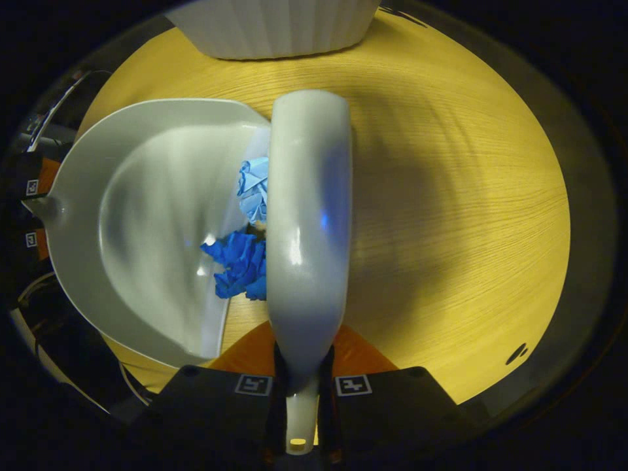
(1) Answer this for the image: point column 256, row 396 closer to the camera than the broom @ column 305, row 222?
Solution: yes
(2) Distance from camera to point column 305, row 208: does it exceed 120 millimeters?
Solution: no
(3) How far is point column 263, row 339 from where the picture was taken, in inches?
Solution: approximately 4.0 inches
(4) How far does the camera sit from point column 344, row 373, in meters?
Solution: approximately 0.074 meters
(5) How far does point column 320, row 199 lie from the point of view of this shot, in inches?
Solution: approximately 3.4 inches
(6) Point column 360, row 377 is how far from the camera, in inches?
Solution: approximately 2.6 inches
